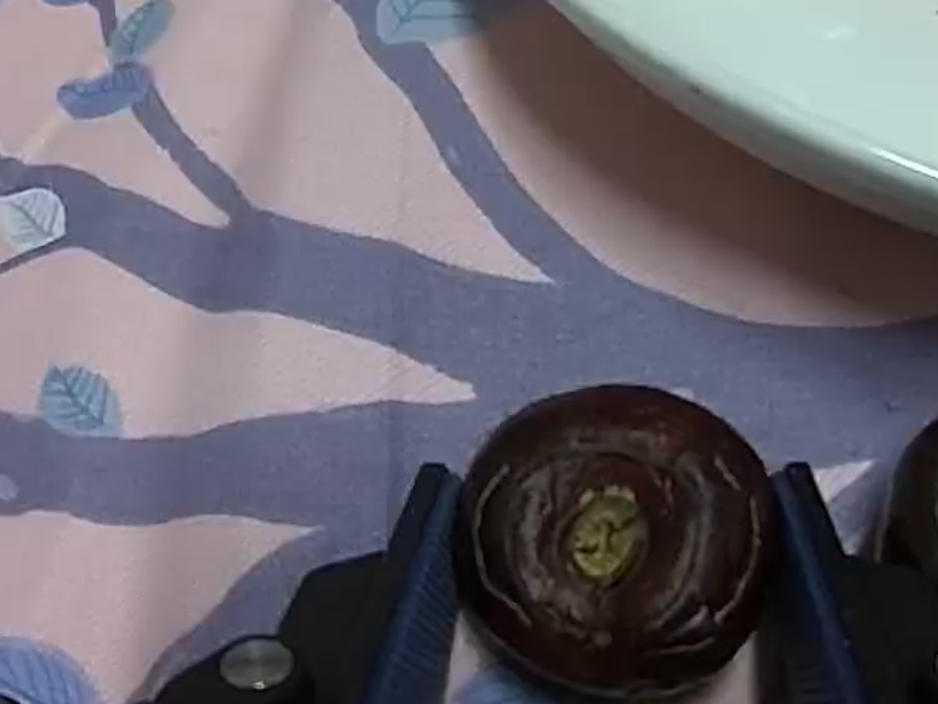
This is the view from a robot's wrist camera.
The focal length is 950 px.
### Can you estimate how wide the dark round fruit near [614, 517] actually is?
Approximately 37mm.

